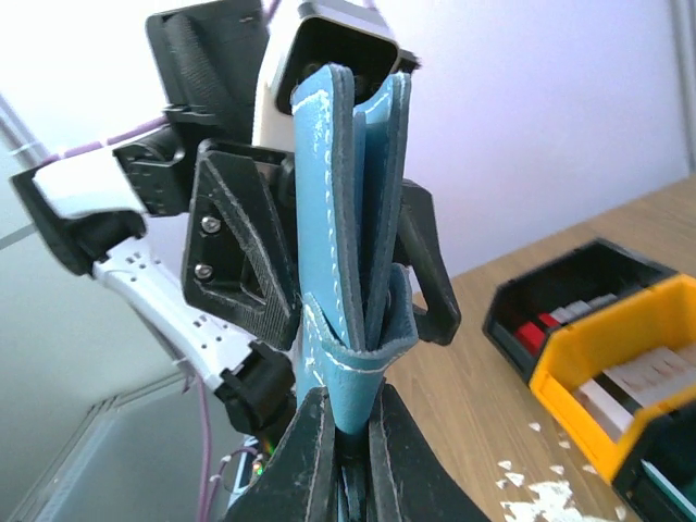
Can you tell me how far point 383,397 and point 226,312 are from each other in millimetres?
92

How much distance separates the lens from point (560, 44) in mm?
658

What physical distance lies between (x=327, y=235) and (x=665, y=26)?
0.843 m

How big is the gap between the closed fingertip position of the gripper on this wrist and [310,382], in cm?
1.1

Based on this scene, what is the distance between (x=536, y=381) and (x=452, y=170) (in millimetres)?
410

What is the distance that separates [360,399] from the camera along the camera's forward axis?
0.239 feet

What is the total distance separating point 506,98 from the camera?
0.686 meters

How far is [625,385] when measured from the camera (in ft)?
1.328

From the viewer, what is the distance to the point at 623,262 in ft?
1.587

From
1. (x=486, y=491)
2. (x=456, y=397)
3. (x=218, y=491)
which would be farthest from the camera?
(x=218, y=491)

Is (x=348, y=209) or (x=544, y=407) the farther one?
(x=544, y=407)

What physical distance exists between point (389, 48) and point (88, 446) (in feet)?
3.078

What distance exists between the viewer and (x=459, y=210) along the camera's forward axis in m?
0.756

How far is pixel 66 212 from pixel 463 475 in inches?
18.74

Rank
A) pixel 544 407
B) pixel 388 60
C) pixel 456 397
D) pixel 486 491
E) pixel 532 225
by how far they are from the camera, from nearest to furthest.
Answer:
pixel 388 60
pixel 486 491
pixel 544 407
pixel 456 397
pixel 532 225

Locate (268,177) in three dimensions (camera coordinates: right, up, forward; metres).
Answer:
(-0.033, 0.034, 0.173)

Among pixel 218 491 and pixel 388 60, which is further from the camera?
pixel 218 491

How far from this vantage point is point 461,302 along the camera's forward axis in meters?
0.677

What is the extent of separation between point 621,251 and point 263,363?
0.434 m

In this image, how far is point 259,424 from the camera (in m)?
0.490

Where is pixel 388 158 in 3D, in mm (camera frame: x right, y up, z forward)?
(7, 19, 78)

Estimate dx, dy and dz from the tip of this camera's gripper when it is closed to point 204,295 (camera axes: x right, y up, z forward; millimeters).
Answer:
(-58, 20, 73)

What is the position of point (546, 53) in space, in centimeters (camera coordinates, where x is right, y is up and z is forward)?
(30.9, 32.9, 66.2)

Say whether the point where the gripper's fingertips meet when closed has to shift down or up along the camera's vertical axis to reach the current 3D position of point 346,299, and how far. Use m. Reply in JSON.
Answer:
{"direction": "up", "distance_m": 0.027}

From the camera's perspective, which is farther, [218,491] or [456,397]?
[218,491]

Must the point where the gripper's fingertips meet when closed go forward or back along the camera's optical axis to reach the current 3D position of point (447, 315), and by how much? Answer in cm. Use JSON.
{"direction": "forward", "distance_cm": 6.8}

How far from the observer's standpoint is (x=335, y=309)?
7.6cm
